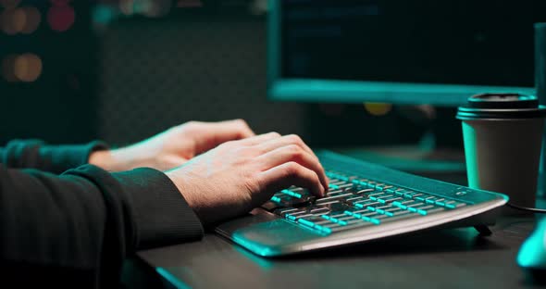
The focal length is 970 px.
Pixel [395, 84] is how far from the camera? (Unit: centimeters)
121.0
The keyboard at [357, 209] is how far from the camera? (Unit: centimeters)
84.9
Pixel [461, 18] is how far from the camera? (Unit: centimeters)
112.3
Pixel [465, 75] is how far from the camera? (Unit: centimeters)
112.9
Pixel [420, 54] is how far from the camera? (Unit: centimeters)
118.0
